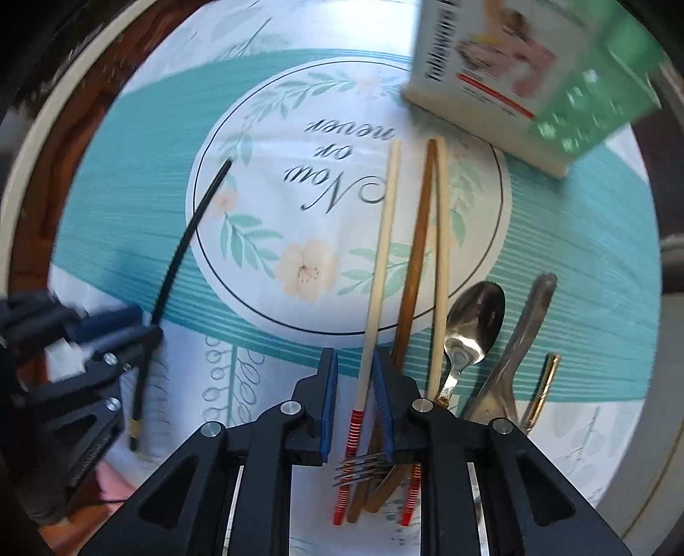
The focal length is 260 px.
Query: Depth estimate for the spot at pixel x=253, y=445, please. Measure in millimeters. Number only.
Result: 63
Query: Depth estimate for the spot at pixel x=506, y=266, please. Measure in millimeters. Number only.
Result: 134
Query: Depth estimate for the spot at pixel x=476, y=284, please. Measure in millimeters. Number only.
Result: 130
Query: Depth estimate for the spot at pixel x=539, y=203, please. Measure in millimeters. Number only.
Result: 134
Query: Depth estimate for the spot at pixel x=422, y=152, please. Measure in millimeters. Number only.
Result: 140
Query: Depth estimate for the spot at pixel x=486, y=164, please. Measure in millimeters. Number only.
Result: 137
